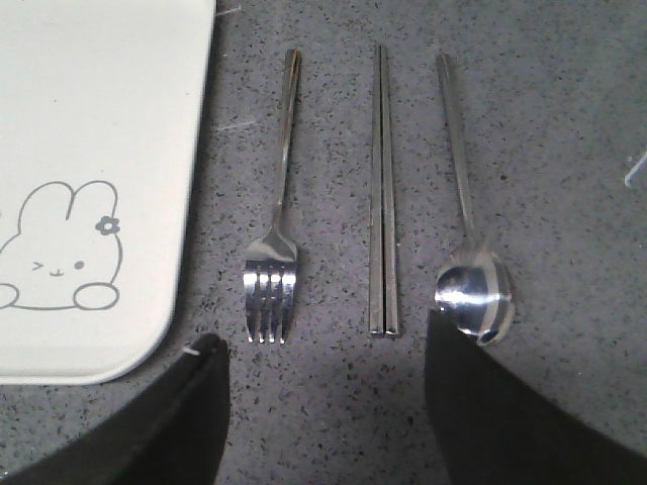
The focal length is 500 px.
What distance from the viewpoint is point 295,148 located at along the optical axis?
278mm

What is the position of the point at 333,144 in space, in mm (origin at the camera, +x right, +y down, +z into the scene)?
(7, -48, 280)

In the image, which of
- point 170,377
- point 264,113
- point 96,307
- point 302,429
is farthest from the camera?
point 264,113

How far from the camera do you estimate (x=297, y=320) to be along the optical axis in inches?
9.05

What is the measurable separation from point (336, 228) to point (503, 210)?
8.8cm

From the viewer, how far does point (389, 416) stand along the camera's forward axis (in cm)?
21.0

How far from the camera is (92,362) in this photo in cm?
21.7

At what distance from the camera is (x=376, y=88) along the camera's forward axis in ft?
0.982

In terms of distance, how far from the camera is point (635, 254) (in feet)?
0.815

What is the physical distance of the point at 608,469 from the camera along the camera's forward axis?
6.2cm

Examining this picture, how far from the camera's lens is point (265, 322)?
8.98 inches

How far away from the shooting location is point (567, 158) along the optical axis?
0.909ft

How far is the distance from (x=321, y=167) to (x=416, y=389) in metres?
0.125

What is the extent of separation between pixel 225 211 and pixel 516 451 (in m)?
0.207

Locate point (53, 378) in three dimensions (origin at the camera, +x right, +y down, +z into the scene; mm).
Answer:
(-108, 60, 203)

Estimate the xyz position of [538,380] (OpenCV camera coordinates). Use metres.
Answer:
(0.095, 0.065, 0.219)

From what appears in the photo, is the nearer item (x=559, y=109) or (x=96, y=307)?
(x=96, y=307)

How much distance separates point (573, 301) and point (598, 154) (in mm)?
94

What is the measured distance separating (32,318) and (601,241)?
27.4cm

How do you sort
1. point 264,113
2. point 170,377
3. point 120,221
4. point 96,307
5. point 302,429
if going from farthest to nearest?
point 264,113 → point 120,221 → point 96,307 → point 302,429 → point 170,377

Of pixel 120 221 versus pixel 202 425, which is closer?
pixel 202 425

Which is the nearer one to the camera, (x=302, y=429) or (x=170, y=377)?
(x=170, y=377)

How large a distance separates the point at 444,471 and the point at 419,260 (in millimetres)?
93
